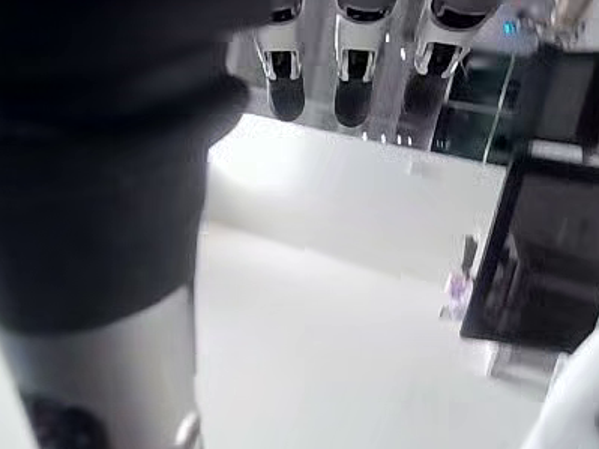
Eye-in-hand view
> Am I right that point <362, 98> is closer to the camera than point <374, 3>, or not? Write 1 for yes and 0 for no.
0
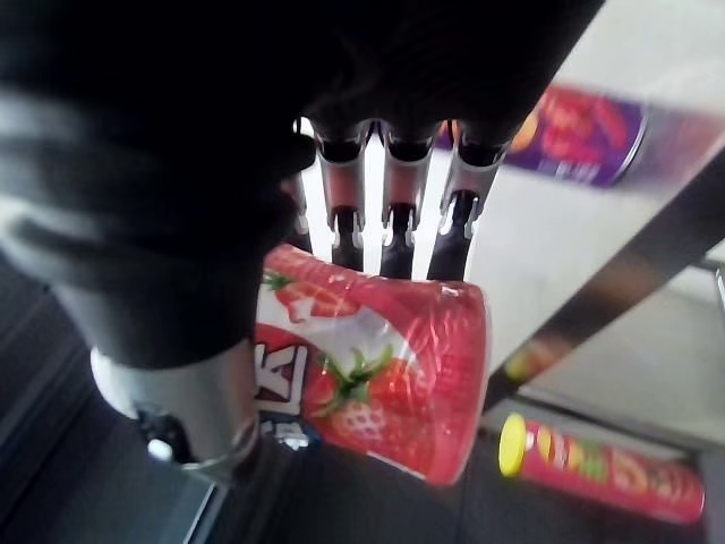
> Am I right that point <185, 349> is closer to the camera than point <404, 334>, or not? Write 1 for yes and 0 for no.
1
